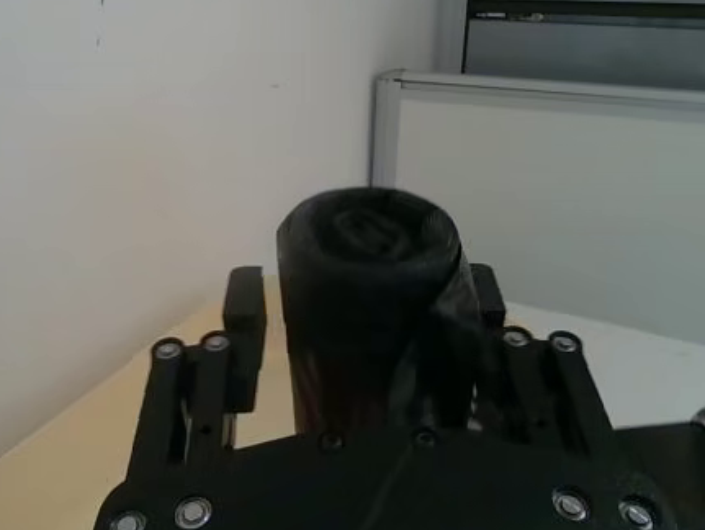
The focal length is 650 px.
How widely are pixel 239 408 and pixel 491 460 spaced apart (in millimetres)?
60

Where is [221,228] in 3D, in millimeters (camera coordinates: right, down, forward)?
(-116, -33, 570)

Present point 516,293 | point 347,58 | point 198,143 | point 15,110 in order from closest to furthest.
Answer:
point 15,110 → point 198,143 → point 347,58 → point 516,293

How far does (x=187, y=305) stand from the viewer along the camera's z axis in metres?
0.547

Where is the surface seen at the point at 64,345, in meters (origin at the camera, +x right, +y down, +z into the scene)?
(-0.194, 0.054, 0.431)

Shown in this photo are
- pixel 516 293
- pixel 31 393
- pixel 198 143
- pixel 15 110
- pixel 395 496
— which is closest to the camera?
pixel 395 496

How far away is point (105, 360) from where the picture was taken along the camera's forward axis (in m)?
0.469

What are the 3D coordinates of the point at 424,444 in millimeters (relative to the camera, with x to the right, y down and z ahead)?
(14, 35, 127)

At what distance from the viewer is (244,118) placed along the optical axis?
56.1 centimetres

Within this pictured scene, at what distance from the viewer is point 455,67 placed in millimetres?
1093

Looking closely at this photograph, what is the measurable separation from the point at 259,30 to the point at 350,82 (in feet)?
0.744

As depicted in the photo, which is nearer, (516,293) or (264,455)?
(264,455)

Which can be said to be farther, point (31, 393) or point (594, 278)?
point (594, 278)

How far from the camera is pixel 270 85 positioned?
0.588 metres

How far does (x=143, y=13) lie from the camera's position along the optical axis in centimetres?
41.8

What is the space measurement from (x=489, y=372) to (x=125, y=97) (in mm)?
355

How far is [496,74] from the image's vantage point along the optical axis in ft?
3.532

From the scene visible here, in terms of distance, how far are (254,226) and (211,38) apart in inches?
7.50

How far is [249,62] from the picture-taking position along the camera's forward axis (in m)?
0.547

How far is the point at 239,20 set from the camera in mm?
516

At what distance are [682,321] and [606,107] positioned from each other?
28.9 centimetres

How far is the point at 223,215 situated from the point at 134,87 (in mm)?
162

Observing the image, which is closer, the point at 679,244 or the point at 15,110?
the point at 15,110
